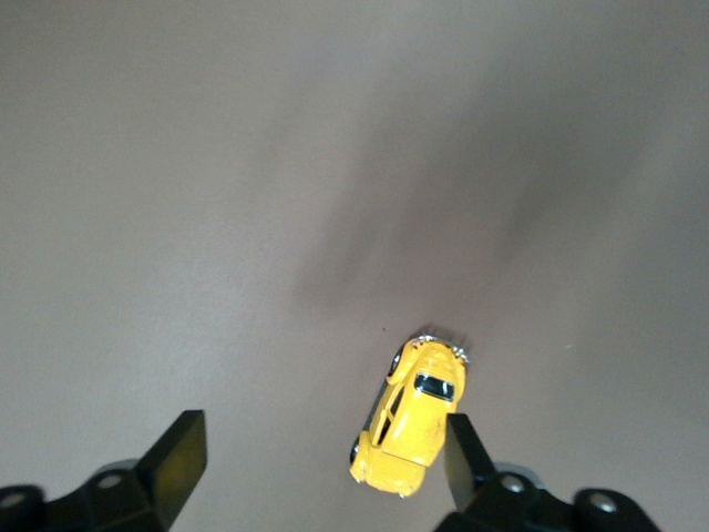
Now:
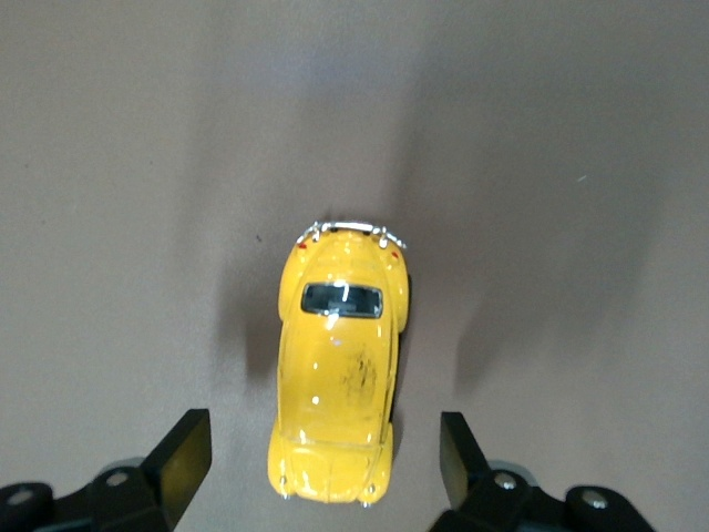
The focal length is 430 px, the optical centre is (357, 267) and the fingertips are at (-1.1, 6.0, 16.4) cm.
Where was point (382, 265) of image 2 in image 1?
[456, 370]
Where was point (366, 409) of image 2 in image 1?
[432, 447]
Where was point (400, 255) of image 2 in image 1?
[465, 366]
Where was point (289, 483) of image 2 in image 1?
[364, 474]
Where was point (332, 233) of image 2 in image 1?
[431, 342]
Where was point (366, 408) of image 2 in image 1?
[432, 446]
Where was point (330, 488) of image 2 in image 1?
[387, 482]
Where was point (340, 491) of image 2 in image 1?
[392, 485]
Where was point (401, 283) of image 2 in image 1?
[463, 383]
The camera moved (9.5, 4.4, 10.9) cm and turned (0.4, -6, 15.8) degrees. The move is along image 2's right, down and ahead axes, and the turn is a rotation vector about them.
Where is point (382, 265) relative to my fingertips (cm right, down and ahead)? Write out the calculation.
Same point in image 1: (456, 370)
Lens distortion: small
Corrected for the turn = (456, 370) rotated by (-0.4, 6, -15.8) degrees = (530, 338)
Disparity in x = 530 - 382 = 148 px
Pixels from centre = 530 - 357 = 173 px
Depth = (focal length * move right - pixels from centre * move ahead) / disparity = (430 * 9.5 - 173 * 10.9) / 148 = (4085 - 1885.7) / 148 = 2199.3 / 148 = 14.9 cm
Right of the camera = (x - centre x) * depth / focal length = (382 - 357) * 14.9 / 430 = 0.9 cm
Down from the camera = (y - centre y) * depth / focal length = (265 - 267) * 14.9 / 430 = -0.1 cm
From the fingertips = (right, down, depth) - fingertips = (0.9, -0.1, 14.9) - (-1.1, 6.0, 16.4) = (2.0, -6.1, -1.5) cm
Between the fingers? no
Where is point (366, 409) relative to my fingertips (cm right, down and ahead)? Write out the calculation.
Same point in image 1: (432, 447)
Lens distortion: small
Corrected for the turn = (432, 447) rotated by (-0.4, 6, -15.8) degrees = (528, 422)
Disparity in x = 528 - 366 = 162 px
Pixels from centre = 528 - 357 = 171 px
Depth = (focal length * move right - pixels from centre * move ahead) / disparity = (430 * 9.5 - 171 * 10.9) / 162 = (4085 - 1863.9) / 162 = 2221.1 / 162 = 13.7 cm
Right of the camera = (x - centre x) * depth / focal length = (366 - 357) * 13.7 / 430 = 0.3 cm
Down from the camera = (y - centre y) * depth / focal length = (409 - 267) * 13.7 / 430 = 4.5 cm
From the fingertips = (right, down, depth) - fingertips = (0.3, 4.5, 13.7) - (-1.1, 6.0, 16.4) = (1.4, -1.5, -2.7) cm
Between the fingers? maybe
